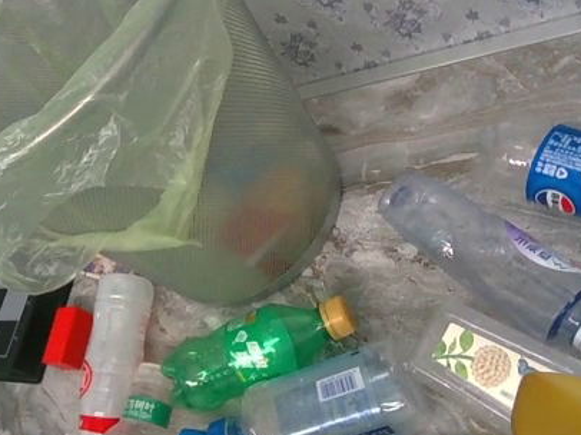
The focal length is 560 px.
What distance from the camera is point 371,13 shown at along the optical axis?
1.814ft

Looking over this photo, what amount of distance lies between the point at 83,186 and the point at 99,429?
0.275 meters

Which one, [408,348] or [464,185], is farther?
[464,185]

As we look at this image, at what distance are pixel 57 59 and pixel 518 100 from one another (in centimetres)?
41.2

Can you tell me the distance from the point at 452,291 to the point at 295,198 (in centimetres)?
14.0

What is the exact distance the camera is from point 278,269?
1.587 ft

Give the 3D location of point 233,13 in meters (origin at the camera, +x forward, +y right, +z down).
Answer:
(0.359, -0.037, -0.134)

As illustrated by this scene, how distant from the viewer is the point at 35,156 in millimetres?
276

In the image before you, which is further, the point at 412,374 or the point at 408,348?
the point at 408,348

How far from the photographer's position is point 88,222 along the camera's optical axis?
1.070 ft

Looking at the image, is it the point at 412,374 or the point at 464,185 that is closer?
the point at 412,374

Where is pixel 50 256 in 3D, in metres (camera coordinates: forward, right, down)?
(0.334, -0.149, 0.025)

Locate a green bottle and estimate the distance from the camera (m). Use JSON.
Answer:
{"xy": [254, 354], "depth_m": 0.426}

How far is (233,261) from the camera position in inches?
17.47

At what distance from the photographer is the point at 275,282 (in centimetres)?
49.8

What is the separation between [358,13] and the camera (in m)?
0.554

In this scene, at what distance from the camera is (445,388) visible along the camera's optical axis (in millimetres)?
359

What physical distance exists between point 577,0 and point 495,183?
205 mm

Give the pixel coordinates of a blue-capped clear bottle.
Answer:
(332, 405)
